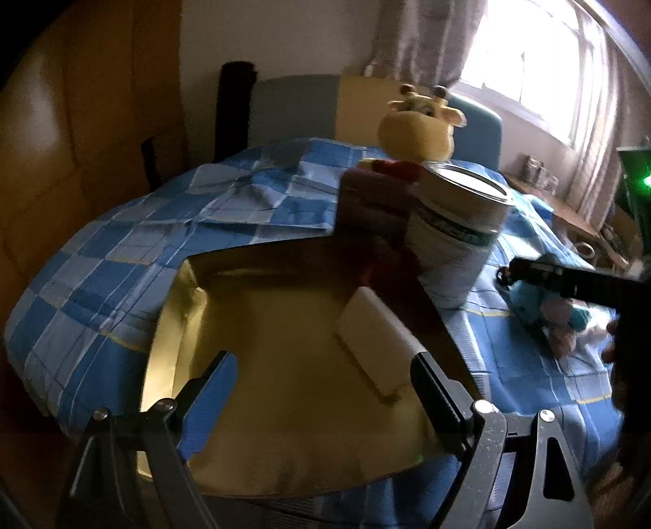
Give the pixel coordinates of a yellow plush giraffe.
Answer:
[419, 126]

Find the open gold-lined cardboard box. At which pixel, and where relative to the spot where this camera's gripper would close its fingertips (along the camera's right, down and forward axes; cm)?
[171,326], offset (-16.8, 1.2, 10.8)

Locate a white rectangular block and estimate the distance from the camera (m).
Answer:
(373, 330), 0.221 m

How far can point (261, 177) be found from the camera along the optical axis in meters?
0.583

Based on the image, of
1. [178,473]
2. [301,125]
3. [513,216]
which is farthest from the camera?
[301,125]

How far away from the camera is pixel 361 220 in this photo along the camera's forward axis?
0.341 metres

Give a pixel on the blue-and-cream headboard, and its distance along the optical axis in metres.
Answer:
[481,126], 0.757 metres

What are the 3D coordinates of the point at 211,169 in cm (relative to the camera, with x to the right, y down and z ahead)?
(-34.7, -35.6, 66.0)

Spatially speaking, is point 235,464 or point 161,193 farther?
point 161,193

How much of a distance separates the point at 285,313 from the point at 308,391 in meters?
0.102

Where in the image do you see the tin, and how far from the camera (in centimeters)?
(460, 231), 23.8 centimeters

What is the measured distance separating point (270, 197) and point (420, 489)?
560 millimetres

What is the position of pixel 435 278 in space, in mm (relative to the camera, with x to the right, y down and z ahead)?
(139, -7, 287)

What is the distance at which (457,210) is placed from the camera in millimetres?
228

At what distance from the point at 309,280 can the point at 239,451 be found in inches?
9.03

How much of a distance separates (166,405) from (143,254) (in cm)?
43.8

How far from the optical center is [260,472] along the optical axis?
160mm

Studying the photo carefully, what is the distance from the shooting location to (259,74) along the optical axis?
86.1 cm

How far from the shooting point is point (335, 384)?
9.00 inches

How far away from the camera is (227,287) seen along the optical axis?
32.5 centimetres

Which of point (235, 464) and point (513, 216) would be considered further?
point (513, 216)

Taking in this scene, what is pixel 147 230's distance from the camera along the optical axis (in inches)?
17.59
